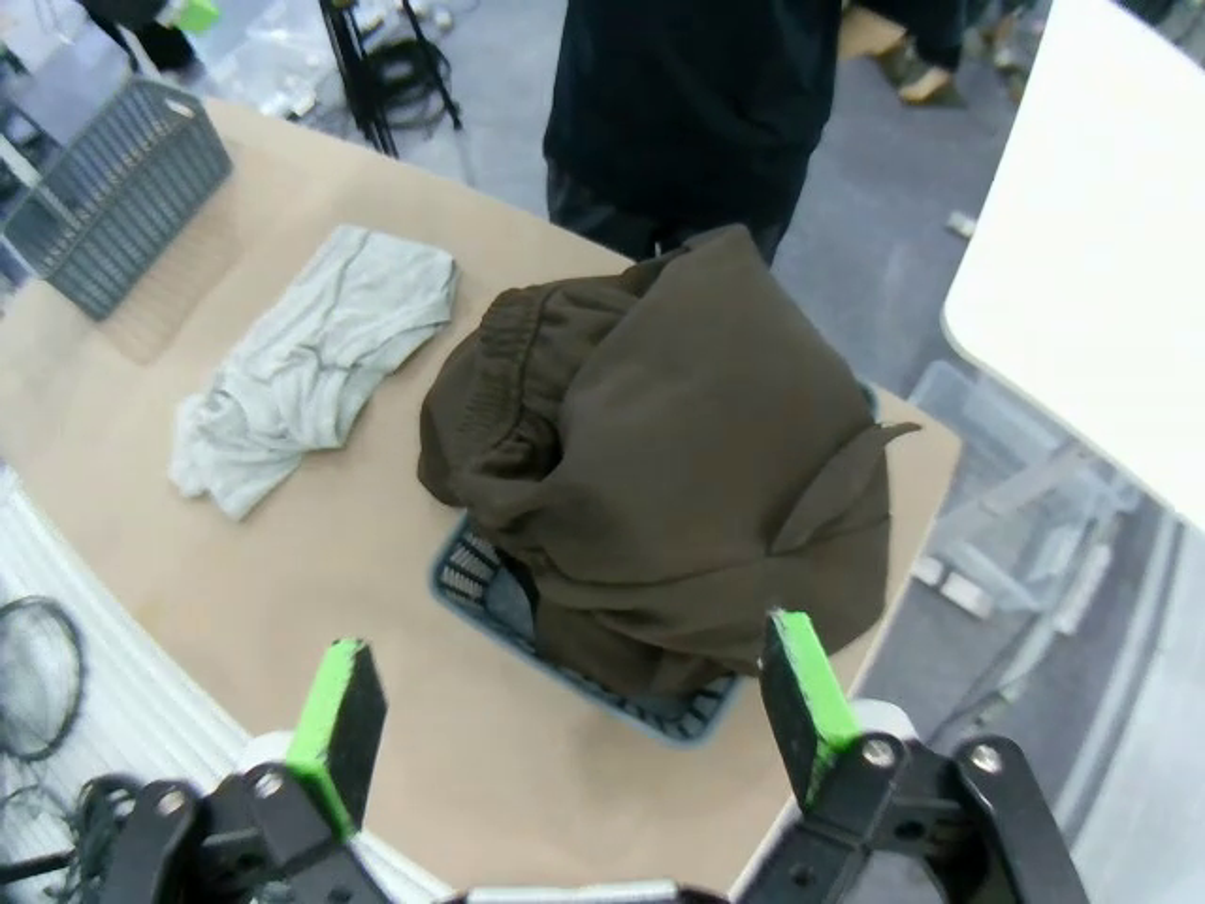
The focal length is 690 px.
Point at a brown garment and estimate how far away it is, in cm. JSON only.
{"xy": [658, 473], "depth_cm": 35.6}
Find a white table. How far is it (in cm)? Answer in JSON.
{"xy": [1113, 245], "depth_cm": 69.8}
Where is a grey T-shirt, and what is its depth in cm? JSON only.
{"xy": [311, 368], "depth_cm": 62.8}
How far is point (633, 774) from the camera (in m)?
0.527
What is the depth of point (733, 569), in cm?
37.1
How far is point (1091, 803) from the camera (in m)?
1.192
